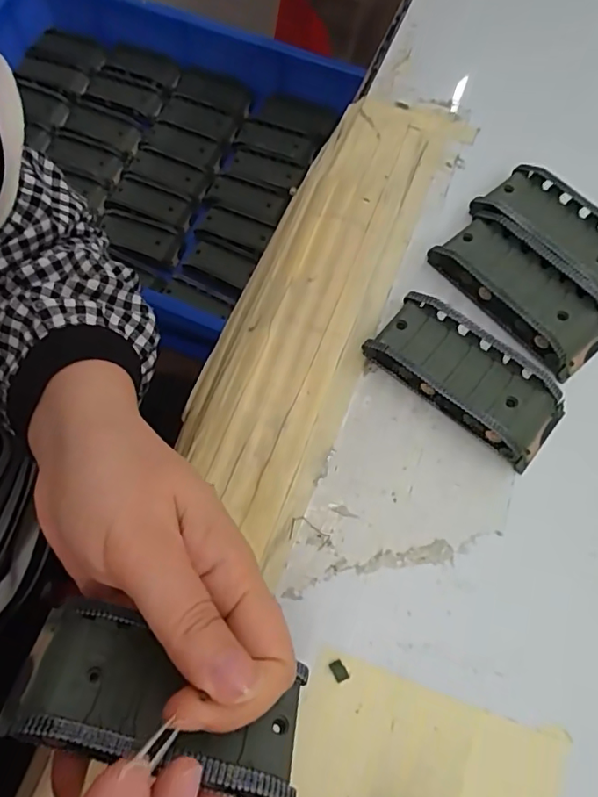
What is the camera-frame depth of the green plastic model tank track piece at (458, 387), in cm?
26.6
